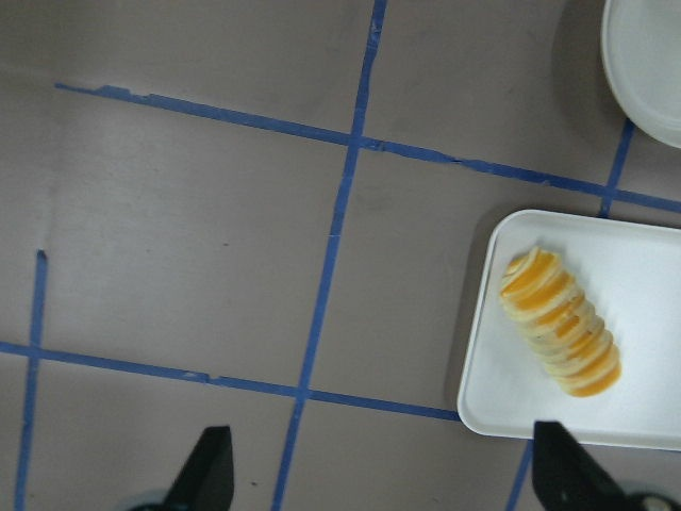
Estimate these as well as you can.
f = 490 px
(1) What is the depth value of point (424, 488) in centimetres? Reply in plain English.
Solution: Roughly 50.3 centimetres from the viewpoint.
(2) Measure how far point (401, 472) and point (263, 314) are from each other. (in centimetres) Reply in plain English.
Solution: 21.5 centimetres
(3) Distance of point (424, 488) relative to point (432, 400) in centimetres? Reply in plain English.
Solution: It's about 9.7 centimetres.
